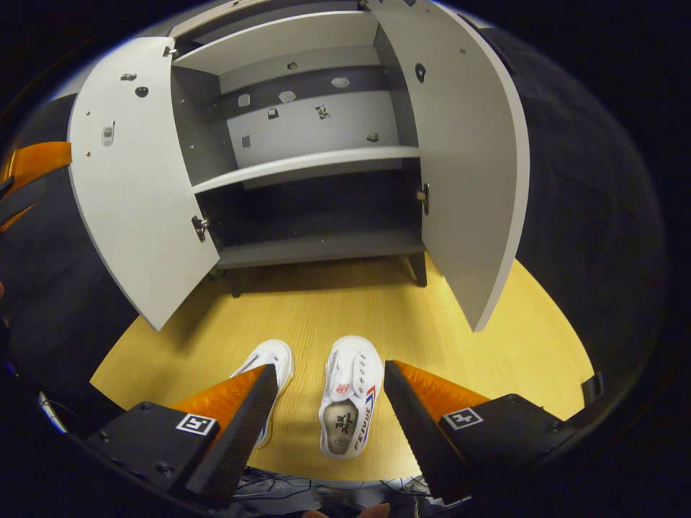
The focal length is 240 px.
lens-to-spot at pixel (442, 184) distance (millimeters): 293
the spot at pixel (344, 136) depth estimate (millimeters): 567
farther from camera (the spot at pixel (443, 346) vs the spot at pixel (142, 267)): spot at pixel (443, 346)
the spot at pixel (389, 246) distance from lens (millimeters): 441
